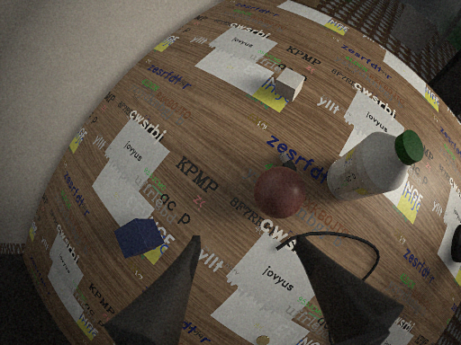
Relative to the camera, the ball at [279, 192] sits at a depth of 8 inches.
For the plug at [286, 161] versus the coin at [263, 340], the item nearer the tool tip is the plug.
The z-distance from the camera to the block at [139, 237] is 9 inches.
